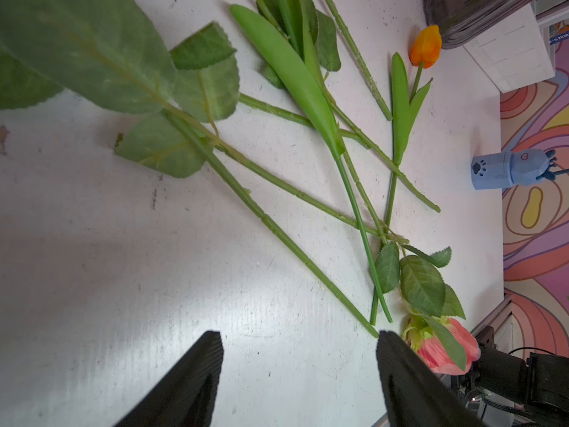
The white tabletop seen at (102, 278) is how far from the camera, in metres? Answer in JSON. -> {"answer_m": 0.118}
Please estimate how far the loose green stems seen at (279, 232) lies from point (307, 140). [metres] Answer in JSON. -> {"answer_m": 0.074}
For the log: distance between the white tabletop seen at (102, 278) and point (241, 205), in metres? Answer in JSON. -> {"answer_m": 0.078}
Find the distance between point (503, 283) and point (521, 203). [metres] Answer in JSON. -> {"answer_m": 0.198}
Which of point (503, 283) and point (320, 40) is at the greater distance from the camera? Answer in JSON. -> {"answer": "point (503, 283)"}
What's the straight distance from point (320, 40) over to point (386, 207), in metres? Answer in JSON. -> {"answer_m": 0.165}
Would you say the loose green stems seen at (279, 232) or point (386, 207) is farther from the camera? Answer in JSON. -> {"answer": "point (386, 207)"}
